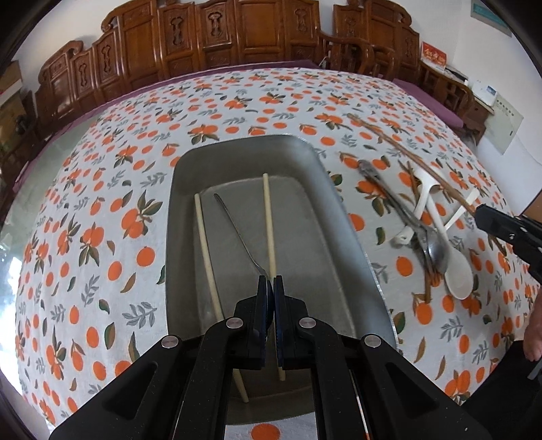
Operator: At what distance from the camera does the rectangular brushed-metal tray near (x=339, y=217) appear?
Robot: About 149 mm.
Operator: Estimate the camera's range to pixel (x=209, y=354).
Robot: About 62 mm.
Operator: Which is farther from the spot the photo was taken from, pixel (x=353, y=264) or the thin metal utensil near (x=237, y=232)?
Robot: The thin metal utensil near (x=237, y=232).
Operator: From this vantage point, how far off is pixel (x=194, y=382)?
Robot: About 48 mm.
